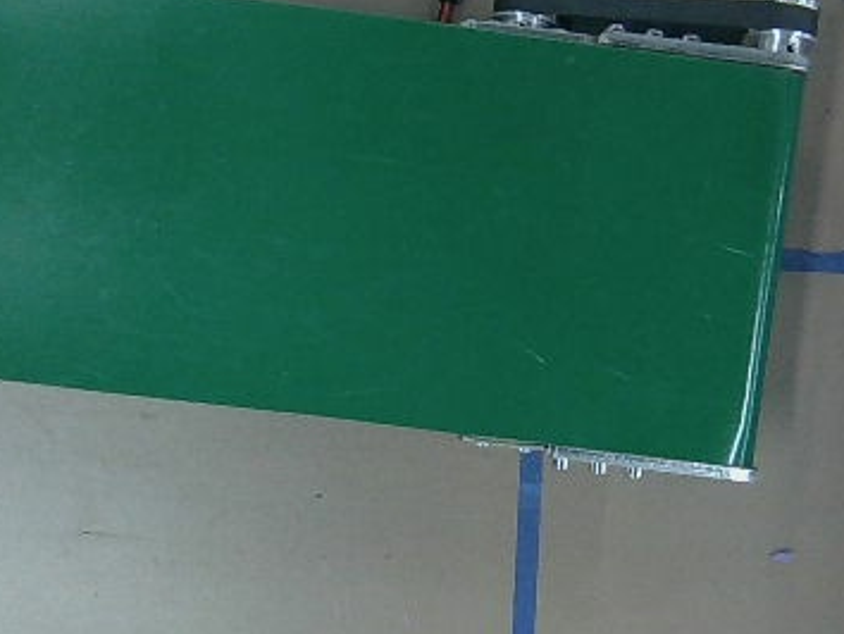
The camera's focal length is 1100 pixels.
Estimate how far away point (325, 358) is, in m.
0.41
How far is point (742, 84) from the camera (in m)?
0.41
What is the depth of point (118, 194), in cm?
40.6
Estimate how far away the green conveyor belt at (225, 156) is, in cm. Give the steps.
Physical size ≈ 14.8 cm
Opposite edges: (198, 401), (243, 1)
Size in pixels = √((243 − 198)² + (401 − 1)²) = 403 px
Distance from the camera = focal length × physical size / size in pixels = 1100 × 14.8 / 403 = 40.4 cm
